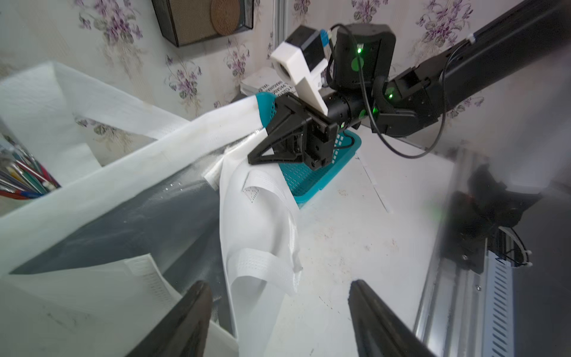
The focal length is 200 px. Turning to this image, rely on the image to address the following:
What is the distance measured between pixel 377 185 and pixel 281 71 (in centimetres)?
43.0

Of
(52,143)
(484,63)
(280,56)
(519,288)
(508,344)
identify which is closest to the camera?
(52,143)

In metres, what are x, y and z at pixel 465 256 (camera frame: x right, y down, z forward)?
(0.377, 0.155, 0.410)

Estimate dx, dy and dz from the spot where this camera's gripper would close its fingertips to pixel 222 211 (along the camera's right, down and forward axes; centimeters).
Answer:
(-5.5, -2.0, 8.9)

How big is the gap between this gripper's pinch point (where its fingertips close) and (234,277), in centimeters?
7.3

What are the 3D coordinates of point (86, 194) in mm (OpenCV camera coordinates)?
(-144, 13, 147)

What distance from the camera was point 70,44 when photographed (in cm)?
40.4

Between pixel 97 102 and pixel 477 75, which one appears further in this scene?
pixel 477 75

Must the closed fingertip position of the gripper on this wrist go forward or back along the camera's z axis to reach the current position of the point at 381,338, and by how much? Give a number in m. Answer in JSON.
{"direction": "back", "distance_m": 0.028}

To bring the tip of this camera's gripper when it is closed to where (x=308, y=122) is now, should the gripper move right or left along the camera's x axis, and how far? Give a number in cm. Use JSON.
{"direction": "right", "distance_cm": 3.2}

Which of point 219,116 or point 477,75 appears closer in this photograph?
point 219,116

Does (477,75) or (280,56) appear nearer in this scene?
(280,56)

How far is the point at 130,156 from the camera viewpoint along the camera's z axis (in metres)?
0.157

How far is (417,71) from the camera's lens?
0.873 feet

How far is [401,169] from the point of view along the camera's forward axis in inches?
22.74

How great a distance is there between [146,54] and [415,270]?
0.775m

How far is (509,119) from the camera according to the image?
55.7cm

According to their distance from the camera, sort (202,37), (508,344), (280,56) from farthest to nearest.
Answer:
(202,37), (508,344), (280,56)

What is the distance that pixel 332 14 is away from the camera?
690mm

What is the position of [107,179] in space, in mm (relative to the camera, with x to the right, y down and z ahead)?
(-132, 2, 152)

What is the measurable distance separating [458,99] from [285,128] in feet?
0.728

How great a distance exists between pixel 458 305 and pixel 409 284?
0.267ft

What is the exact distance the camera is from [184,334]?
71mm

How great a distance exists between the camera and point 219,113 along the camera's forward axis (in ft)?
0.641

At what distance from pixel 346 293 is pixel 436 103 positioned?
315mm

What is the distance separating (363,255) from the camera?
40.9 centimetres

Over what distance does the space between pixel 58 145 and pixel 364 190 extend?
0.533 m
